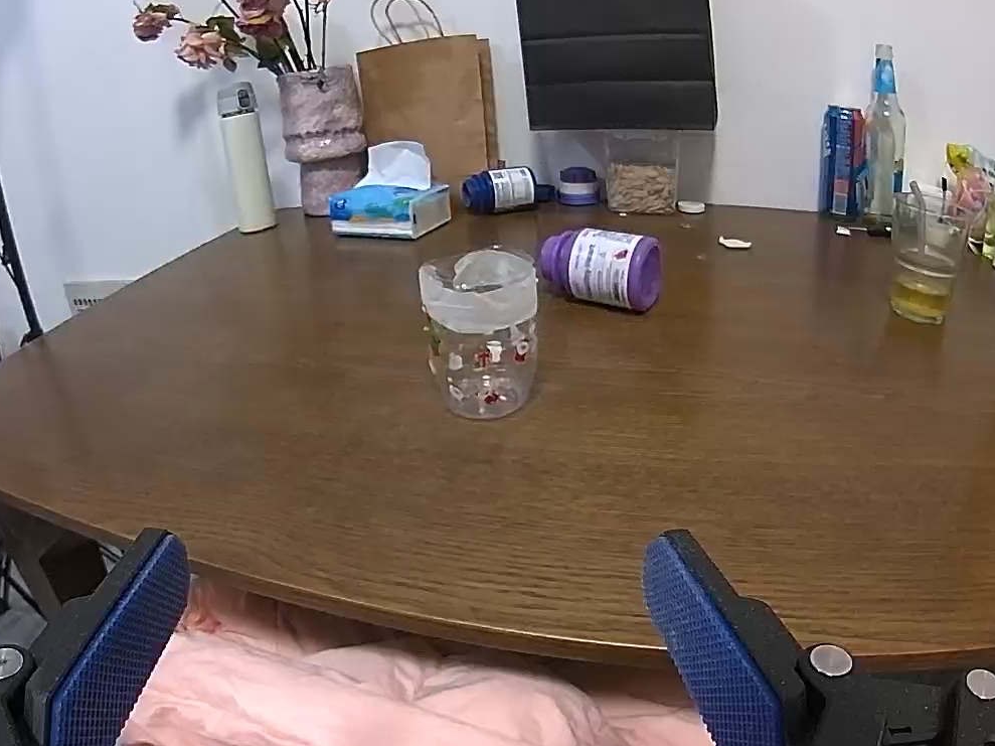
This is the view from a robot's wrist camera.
Q1. How far away from the viewer does the tissue box sit in meters? Roughly is fine. Digits only.
A1. 0.77

Q2. How far away from the viewer does the purple bottle sit in meters? Roughly is fine. Digits only.
A2. 0.49

Q3. How far away from the viewer does the brown table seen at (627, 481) sit in meters? Roughly is fine. Digits only.
A3. 0.31

Q4. wondering how long the purple bottle is
I need it in meters. Roughly is fine. Digits only.
A4. 0.11

Q5. Report the point-to-point distance between the brown table and the tissue box seen at (389, 205). I need it in meters. Roughly is fine. Digits only.
A5. 0.55

